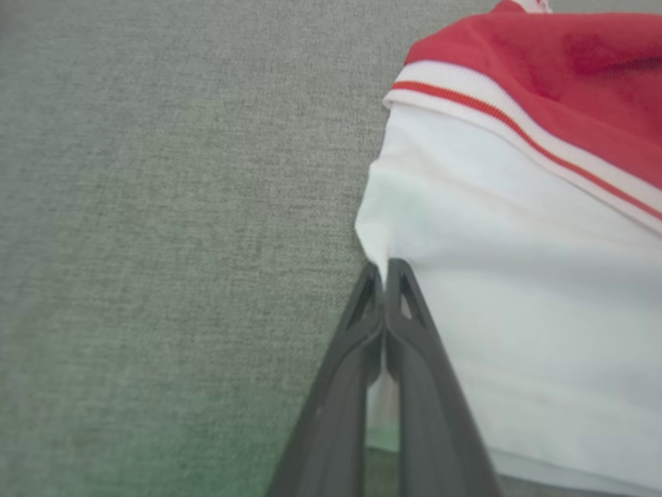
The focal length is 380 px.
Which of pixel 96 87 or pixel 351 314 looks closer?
pixel 351 314

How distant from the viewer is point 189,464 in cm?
8.5

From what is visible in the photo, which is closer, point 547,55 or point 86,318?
point 86,318

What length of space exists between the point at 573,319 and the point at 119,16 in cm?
20.3

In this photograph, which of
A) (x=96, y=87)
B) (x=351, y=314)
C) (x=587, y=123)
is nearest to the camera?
(x=351, y=314)

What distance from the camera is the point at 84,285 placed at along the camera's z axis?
103 mm

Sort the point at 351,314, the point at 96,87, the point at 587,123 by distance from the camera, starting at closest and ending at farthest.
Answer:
the point at 351,314
the point at 587,123
the point at 96,87

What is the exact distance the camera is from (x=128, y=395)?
0.299 feet

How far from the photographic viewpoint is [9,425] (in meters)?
0.089

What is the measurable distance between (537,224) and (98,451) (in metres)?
0.126

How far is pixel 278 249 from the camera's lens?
0.348 ft

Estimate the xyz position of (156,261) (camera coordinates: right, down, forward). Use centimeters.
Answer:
(-4.6, 0.3, 10.5)

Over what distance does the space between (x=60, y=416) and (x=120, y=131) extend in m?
0.085

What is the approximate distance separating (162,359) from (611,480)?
0.378 ft

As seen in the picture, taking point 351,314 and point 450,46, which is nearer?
point 351,314

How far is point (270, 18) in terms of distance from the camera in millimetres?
161

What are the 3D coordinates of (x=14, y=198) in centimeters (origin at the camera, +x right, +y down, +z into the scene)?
(-9.1, -1.4, 11.5)

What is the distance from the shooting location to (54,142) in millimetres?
125

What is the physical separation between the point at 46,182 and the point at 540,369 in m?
0.150

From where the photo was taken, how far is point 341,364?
72mm

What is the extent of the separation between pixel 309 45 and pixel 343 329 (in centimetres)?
12.2

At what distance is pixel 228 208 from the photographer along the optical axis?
11.2 cm

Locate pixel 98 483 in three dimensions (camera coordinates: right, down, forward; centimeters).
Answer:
(-5.1, 5.2, 8.4)
